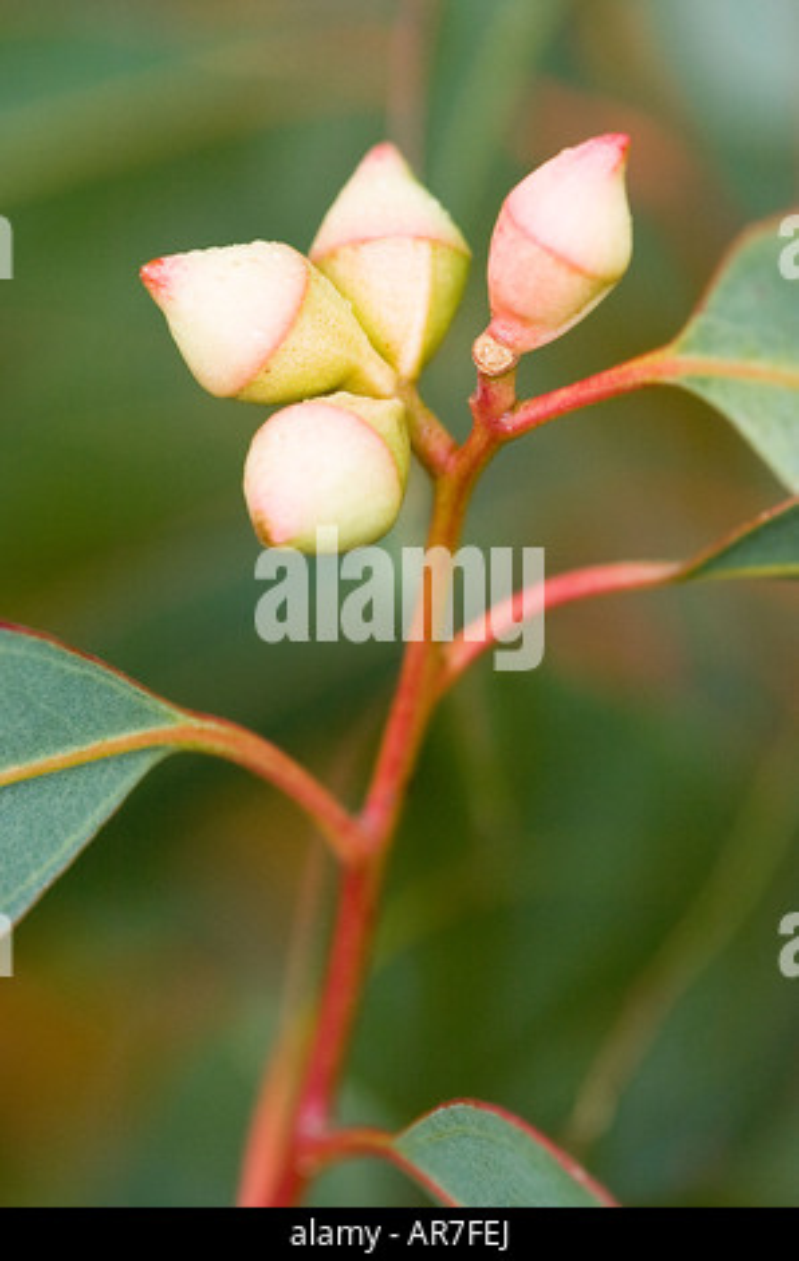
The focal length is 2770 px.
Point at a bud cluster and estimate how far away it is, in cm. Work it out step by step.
Pixel: (384, 323)
Opposite edges: (234, 398), (626, 167)
Size in the image = √((626 − 234)² + (398 − 167)²) = 455 px
True size ≈ 2.4 cm
Depth = focal length × true size / size in the image = 2770 × 2.4 / 455 = 14.6 cm
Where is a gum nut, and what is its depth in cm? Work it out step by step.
Pixel: (264, 323)
Opposite edges: (143, 269), (392, 382)
Size in the image = √((392 − 143)² + (382 − 269)²) = 273 px
True size ≈ 1.5 cm
Depth = focal length × true size / size in the image = 2770 × 1.5 / 273 = 15.2 cm
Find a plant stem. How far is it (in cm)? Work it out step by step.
Pixel: (371, 867)
Opposite edges: (274, 1205), (475, 425)
Size in the image = √((475 − 274)² + (1205 − 425)²) = 805 px
True size ≈ 5.0 cm
Depth = focal length × true size / size in the image = 2770 × 5.0 / 805 = 17.2 cm
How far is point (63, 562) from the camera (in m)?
0.247
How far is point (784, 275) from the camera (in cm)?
17.1
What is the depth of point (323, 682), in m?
0.244
